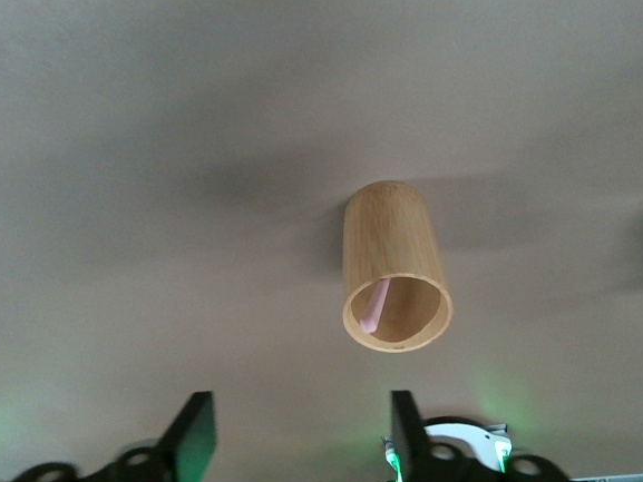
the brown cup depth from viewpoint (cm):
29
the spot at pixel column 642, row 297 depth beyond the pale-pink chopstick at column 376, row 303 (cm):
10
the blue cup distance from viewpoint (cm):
Can't see any blue cup
